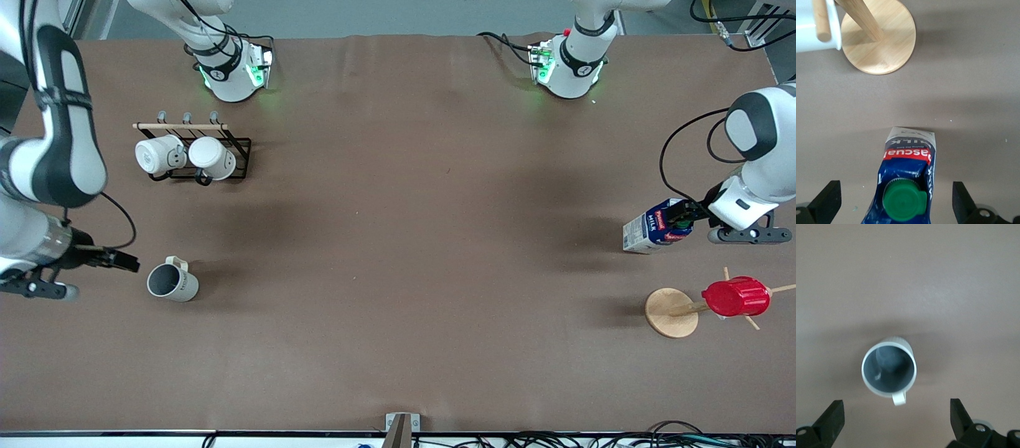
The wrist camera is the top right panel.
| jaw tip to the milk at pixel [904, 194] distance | 1.7 cm |
